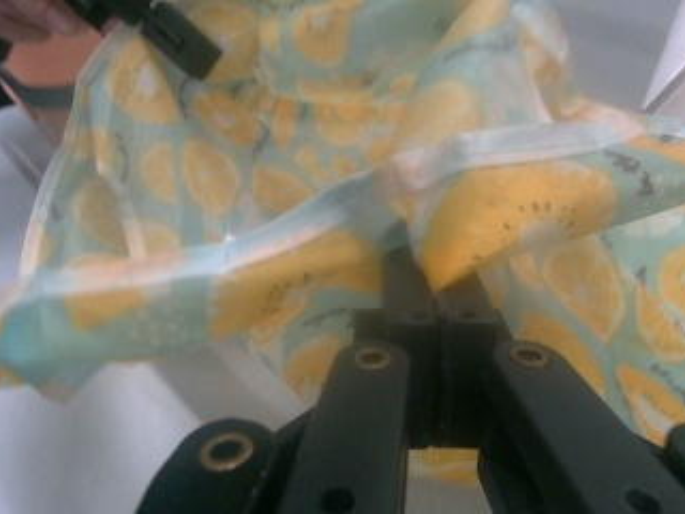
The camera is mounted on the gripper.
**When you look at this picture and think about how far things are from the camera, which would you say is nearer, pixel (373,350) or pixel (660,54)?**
Going with pixel (373,350).

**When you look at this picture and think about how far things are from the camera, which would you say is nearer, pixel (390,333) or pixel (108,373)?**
Going with pixel (390,333).

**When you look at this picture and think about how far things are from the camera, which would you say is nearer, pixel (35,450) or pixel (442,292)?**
Going with pixel (442,292).

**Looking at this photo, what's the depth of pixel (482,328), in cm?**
I'd say 7.9 centimeters.

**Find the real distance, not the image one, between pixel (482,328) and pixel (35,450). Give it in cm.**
Straight line: 25.1 centimeters.

